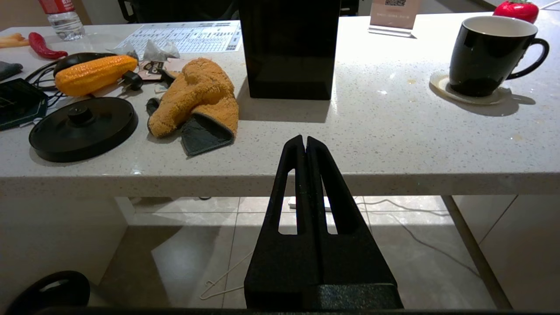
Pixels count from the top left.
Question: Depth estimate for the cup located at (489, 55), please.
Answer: 39.1 centimetres

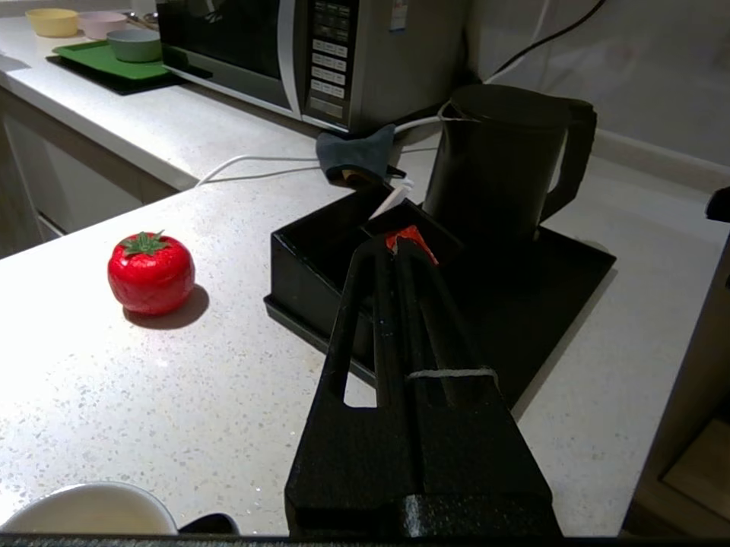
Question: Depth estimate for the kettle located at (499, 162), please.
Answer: 47.6 centimetres

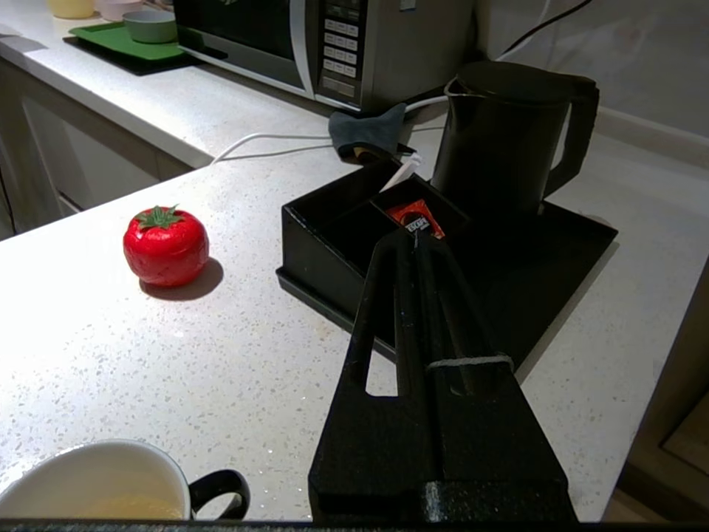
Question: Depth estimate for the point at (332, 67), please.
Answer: 76.3 centimetres

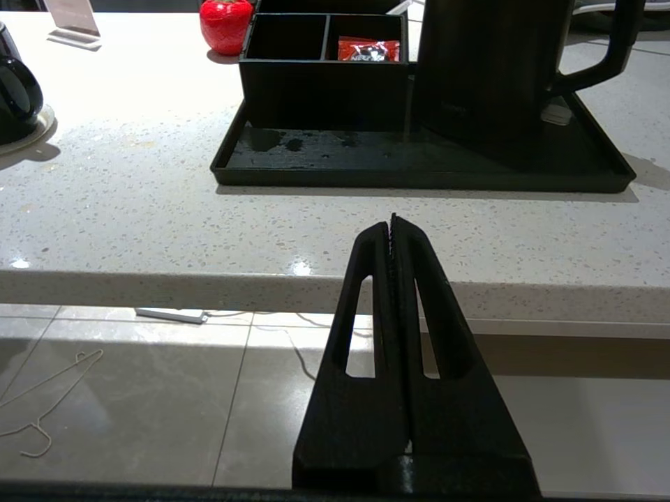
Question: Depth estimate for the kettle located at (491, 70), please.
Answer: 37.2 centimetres

